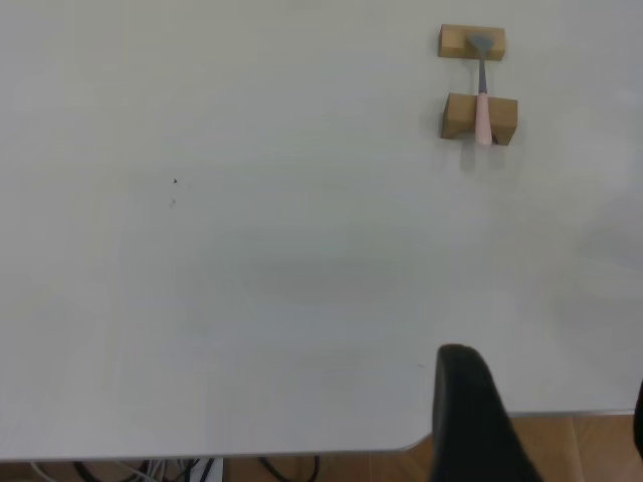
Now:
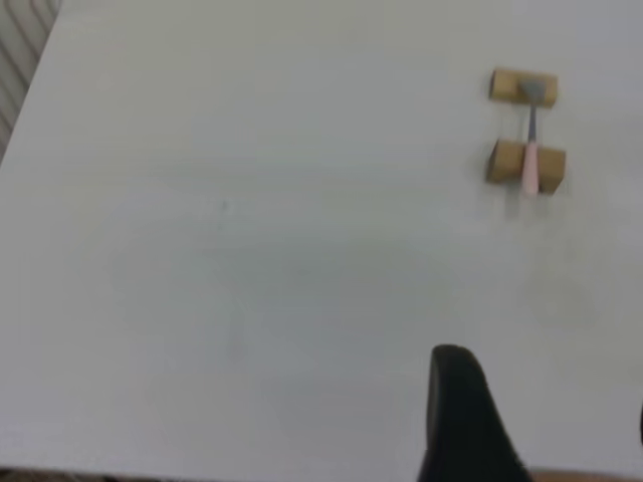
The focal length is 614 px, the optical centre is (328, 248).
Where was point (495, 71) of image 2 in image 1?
[442, 28]
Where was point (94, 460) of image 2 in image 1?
[61, 450]
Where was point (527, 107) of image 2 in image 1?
[476, 61]
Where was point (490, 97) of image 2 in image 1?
[439, 53]
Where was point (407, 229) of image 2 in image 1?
[365, 191]
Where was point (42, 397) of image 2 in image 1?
[1, 391]
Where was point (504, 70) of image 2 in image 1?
[451, 27]
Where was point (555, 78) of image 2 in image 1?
[502, 31]
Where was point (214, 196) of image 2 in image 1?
[165, 173]
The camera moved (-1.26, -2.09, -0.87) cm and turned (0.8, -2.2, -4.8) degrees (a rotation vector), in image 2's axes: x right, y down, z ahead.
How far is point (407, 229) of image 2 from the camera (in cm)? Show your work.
In image 1: (365, 191)
Lens distortion: small
Corrected for the turn = (365, 191) rotated by (-0.8, 2.2, 4.8) degrees = (393, 204)
Parallax in y = 204 − 229 = -25 px
Pixels from centre = 204 − 248 = -44 px
Depth = (focal length × move down − pixels from centre × move ahead) / parallax = (614 × (-2.09) − (-44) × (-0.87)) / (-25) = (-1283.26 − 38.28) / (-25) = -1321.54 / (-25) = 52.9 cm
